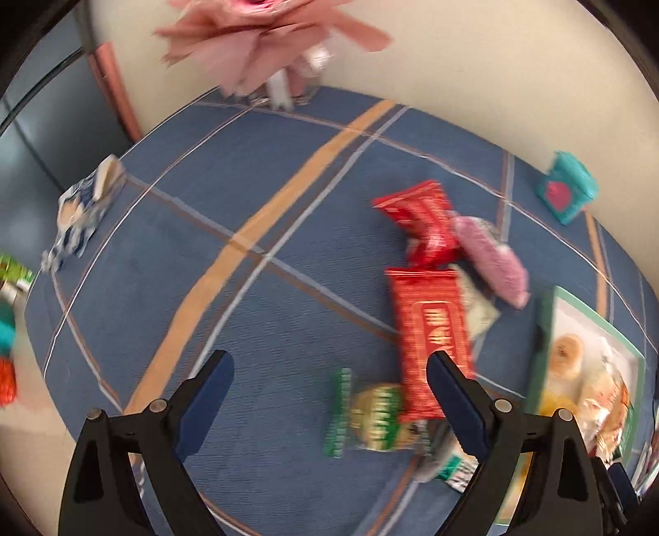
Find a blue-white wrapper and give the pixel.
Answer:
[82,210]

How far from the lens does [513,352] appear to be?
6.97 inches

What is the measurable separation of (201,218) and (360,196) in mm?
170

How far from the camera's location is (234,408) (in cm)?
16.5

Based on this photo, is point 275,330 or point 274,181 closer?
point 275,330

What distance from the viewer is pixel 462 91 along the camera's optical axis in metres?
0.293

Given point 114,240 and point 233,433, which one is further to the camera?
point 114,240

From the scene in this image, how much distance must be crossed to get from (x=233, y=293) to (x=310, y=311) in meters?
0.068

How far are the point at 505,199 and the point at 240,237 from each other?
1.037ft

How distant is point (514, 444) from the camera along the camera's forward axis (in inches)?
1.80

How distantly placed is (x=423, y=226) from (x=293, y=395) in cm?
16.1

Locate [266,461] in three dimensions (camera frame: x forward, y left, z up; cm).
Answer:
(14.8, 4.5, -13.2)

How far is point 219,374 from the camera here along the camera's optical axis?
8.9cm

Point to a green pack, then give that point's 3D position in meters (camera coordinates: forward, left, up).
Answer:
(366, 412), at (0.147, -0.025, -0.083)

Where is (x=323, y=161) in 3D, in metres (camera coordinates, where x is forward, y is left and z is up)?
(0.272, 0.006, 0.141)

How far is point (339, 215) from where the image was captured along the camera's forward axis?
237 millimetres

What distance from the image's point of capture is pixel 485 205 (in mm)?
245

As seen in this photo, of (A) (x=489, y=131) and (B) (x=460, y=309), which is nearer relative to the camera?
(B) (x=460, y=309)

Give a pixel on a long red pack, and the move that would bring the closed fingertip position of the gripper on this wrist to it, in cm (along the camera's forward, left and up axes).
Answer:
(433, 330), offset (3.0, -7.2, 0.2)

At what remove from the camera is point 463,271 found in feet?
0.686
